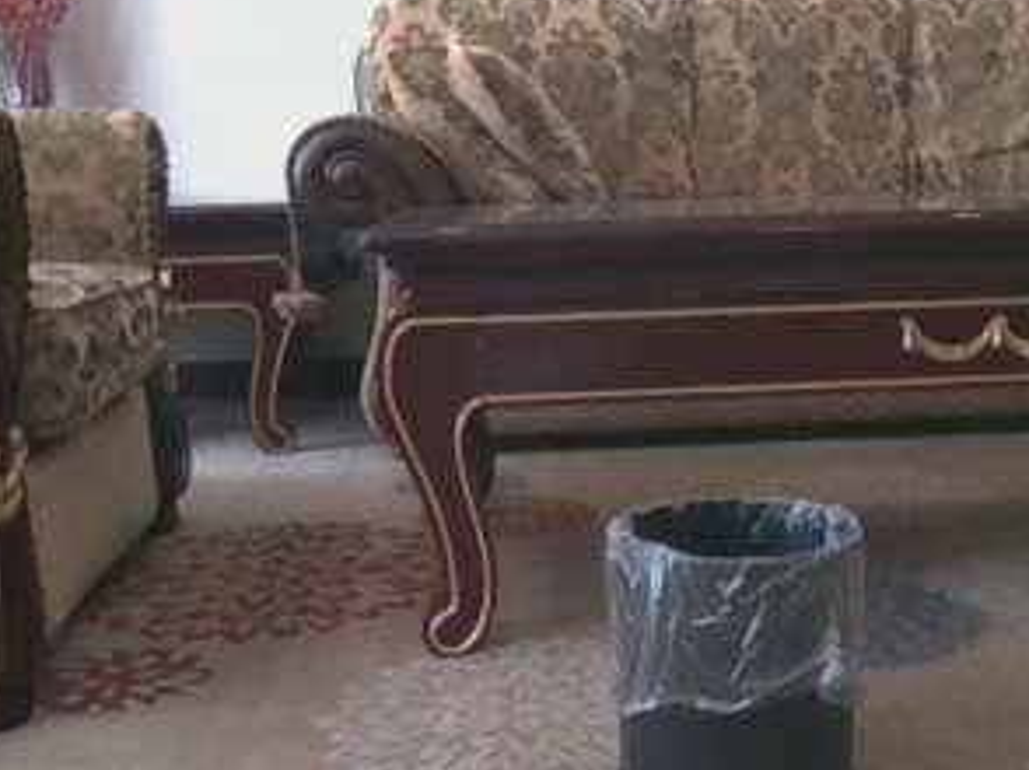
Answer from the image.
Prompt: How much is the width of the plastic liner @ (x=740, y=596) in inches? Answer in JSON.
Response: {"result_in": 8.5}

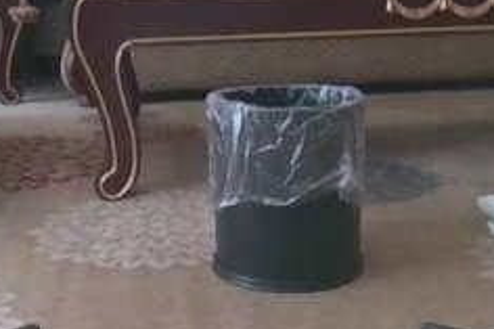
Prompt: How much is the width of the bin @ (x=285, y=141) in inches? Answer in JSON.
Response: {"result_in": 8.1}

